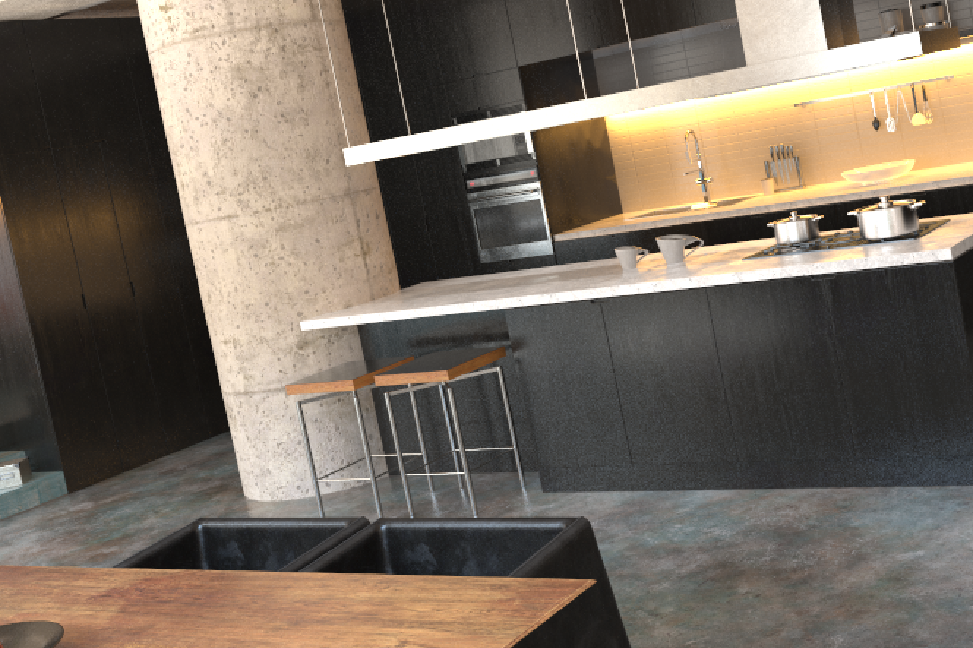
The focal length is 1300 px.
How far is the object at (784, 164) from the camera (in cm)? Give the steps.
Edge pixels: (784, 144), (784, 189)
Real size ≈ 32.2 cm
Size in the image = 189 - 144 = 45 px
Distance from the camera = focal length · real size / size in the image = 1300 · 32.2 / 45 = 930.2 cm
